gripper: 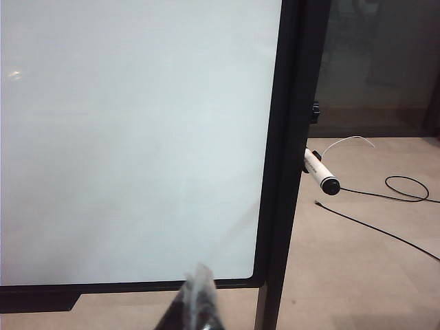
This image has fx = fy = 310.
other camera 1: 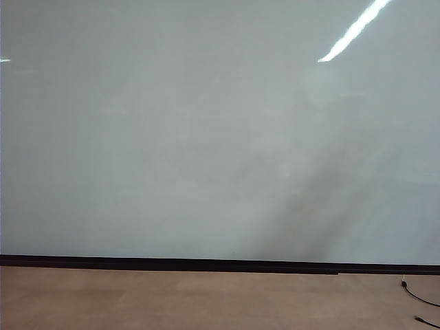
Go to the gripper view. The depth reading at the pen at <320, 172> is 27.9 centimetres.
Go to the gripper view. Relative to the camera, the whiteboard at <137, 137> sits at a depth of 30.1 centimetres.
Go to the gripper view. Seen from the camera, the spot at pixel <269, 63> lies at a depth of 27.6 centimetres.
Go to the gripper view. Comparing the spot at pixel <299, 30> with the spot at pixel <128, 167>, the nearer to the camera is the spot at pixel <299, 30>.
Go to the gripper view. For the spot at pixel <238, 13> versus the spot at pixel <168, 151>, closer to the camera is the spot at pixel <238, 13>.
